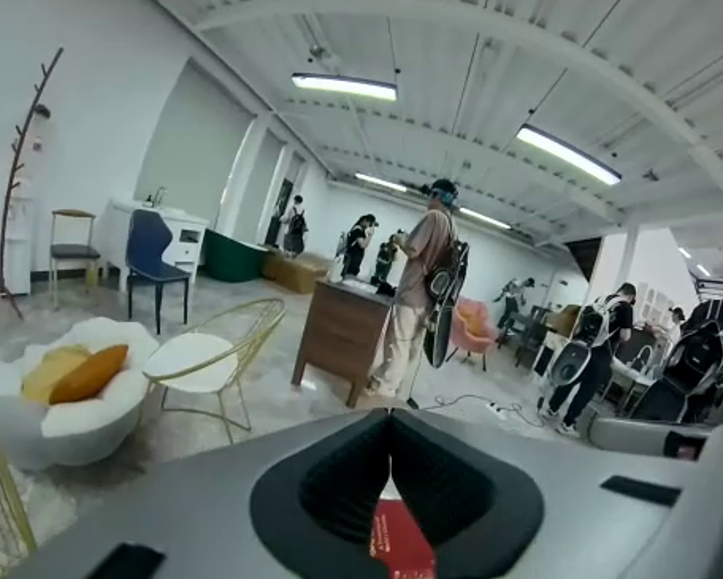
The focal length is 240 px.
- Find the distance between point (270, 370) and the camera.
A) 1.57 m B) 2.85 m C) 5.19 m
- A)
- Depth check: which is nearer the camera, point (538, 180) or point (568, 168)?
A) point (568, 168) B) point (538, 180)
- A)
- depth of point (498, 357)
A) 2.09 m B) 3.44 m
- B)
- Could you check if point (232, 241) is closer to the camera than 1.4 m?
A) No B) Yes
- A)
